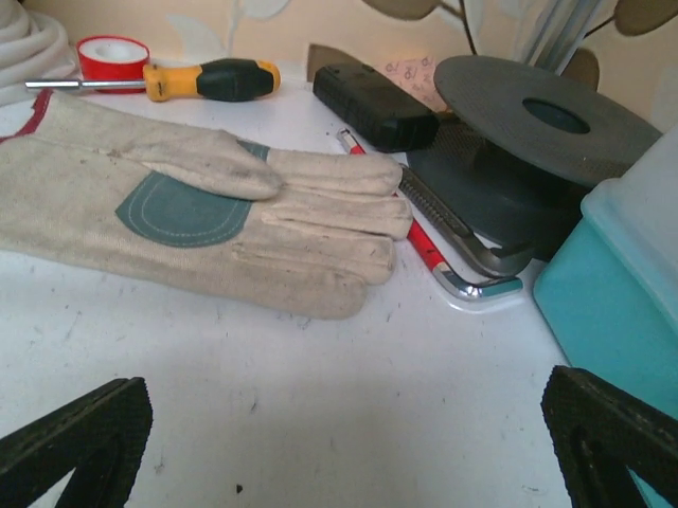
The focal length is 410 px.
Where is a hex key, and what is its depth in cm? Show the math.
Location: (467, 254)
Edge pixels: (409, 199), (523, 269)
Apparent size = √((523 - 409)² + (269 - 199)²) = 134 px
Actual size ≈ 9.1 cm
Depth = focal length × actual size / apparent size = 410 × 9.1 / 134 = 27.8 cm
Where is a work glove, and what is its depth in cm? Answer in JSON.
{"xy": [180, 212], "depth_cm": 23.0}
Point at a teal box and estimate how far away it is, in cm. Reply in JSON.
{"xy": [625, 286], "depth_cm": 19.6}
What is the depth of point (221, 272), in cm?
20.7
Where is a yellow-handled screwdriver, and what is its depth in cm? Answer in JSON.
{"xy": [202, 80], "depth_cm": 32.6}
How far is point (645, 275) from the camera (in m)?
0.183
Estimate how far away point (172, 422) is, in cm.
16.3
